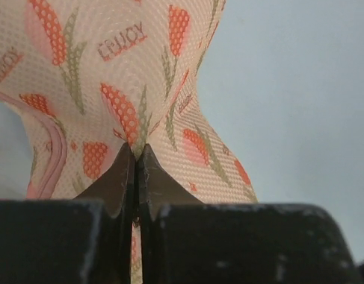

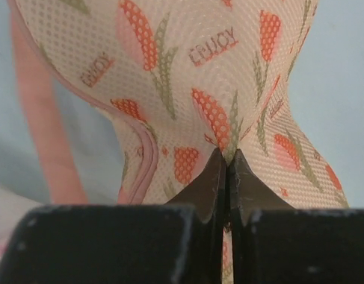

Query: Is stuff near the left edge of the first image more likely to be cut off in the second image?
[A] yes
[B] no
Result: [B]
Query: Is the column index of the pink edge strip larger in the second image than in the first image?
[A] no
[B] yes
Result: [B]
